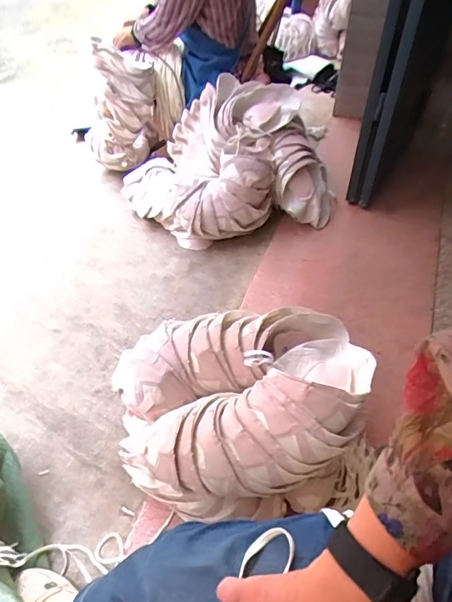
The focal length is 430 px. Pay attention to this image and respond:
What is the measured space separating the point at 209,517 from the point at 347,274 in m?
0.865

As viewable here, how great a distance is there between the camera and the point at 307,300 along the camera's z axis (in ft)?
4.082

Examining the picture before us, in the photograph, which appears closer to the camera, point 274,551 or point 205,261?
point 274,551

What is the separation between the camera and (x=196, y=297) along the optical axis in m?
1.256

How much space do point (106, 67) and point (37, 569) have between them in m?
1.472

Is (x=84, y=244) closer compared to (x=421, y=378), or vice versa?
(x=421, y=378)

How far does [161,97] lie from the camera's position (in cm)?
161.9

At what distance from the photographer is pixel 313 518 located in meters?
0.459

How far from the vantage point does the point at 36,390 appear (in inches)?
43.02

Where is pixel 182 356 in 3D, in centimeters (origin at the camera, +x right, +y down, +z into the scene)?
(-7.9, 10.1, 77.6)

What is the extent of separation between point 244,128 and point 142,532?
3.804ft

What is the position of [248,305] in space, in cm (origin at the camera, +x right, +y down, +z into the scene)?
(6.5, 1.3, 123.9)

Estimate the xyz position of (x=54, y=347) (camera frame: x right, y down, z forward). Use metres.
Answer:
(-0.477, 0.129, 1.191)

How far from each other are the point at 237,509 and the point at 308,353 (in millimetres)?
312

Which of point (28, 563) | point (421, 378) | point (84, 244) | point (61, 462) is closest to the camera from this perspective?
point (421, 378)

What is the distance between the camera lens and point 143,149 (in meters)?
1.805

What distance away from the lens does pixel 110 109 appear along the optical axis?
1.512 metres

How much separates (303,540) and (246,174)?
3.436 feet

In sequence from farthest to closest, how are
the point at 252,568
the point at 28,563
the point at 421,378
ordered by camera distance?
the point at 28,563
the point at 252,568
the point at 421,378

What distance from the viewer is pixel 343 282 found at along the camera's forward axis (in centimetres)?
131.8

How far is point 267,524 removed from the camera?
457 mm

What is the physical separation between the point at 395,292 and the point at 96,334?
2.839ft
